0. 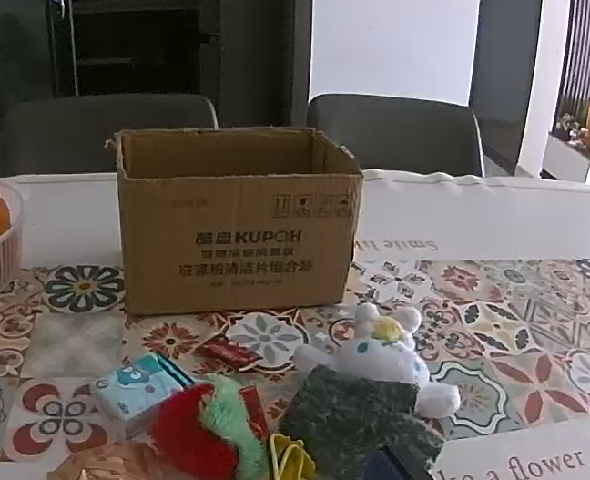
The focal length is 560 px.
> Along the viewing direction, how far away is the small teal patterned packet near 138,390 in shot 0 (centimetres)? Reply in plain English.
Depth: 41.9 cm.
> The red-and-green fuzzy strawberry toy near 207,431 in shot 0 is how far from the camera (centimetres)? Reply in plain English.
36.0 cm.
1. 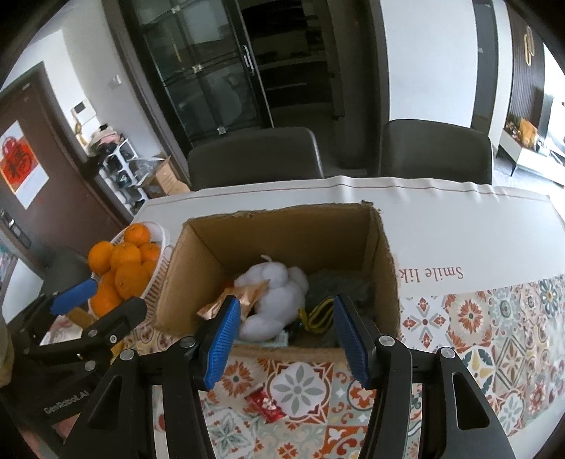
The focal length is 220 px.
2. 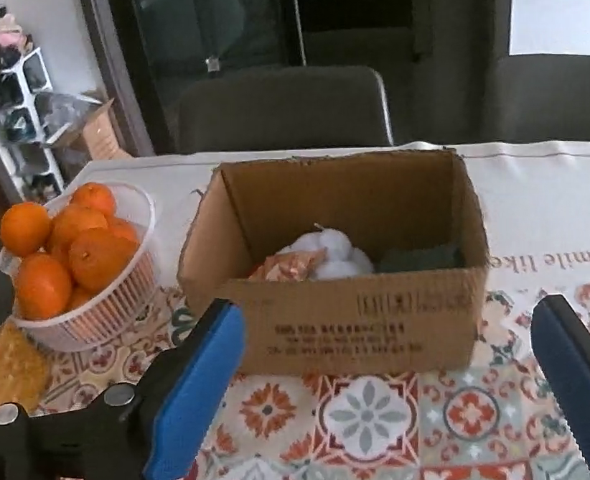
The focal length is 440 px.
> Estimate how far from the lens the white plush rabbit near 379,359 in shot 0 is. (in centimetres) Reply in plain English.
I'd say 45.1 cm.
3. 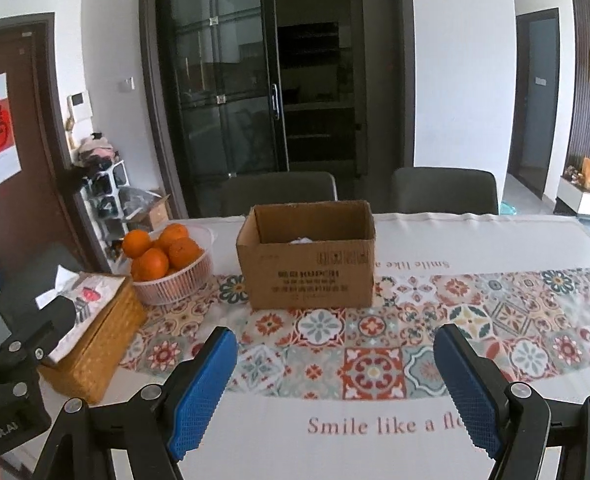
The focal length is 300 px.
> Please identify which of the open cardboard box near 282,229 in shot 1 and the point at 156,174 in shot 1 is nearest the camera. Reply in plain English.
That's the open cardboard box near 282,229 in shot 1.
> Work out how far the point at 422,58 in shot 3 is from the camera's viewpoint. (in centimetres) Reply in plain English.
The depth is 124.2 cm.
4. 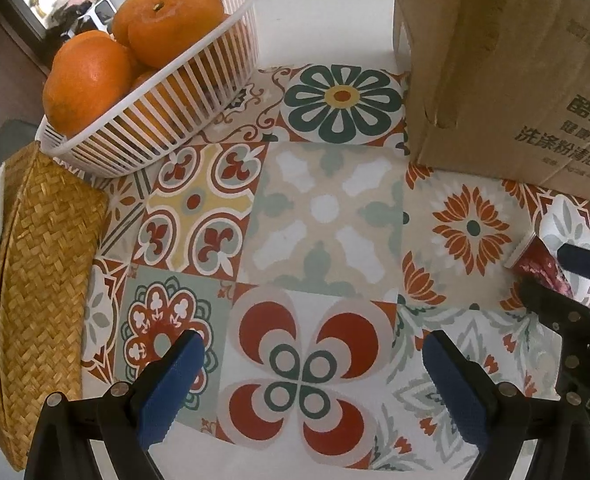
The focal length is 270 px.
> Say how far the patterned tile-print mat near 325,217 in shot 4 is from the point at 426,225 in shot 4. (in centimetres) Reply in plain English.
Close to 6.0 cm.
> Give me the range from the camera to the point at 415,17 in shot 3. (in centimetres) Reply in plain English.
113.6 cm or so.
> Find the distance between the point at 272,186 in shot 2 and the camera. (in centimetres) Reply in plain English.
Estimated at 43.3 cm.
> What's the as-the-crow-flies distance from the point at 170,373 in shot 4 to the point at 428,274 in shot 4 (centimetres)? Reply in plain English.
About 13.4 cm, straight-line.
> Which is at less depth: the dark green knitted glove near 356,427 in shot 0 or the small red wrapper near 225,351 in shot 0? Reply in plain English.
Going with the dark green knitted glove.
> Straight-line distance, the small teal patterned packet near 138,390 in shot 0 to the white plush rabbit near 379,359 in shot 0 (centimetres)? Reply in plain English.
Estimated: 19.8 cm.
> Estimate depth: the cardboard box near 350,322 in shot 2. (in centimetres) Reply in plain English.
33.4 cm, roughly.
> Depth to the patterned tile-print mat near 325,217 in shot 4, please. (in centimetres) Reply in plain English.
It's roughly 15.9 cm from the lens.
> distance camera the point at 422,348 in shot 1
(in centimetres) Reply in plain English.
23.9 cm or so.
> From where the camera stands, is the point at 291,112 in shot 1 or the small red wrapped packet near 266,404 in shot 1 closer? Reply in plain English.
The small red wrapped packet near 266,404 in shot 1 is closest.
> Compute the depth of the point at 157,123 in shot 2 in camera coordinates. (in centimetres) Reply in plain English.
Approximately 186.3 cm.
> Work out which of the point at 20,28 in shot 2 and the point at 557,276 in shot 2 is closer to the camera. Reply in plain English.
Should be the point at 557,276 in shot 2.
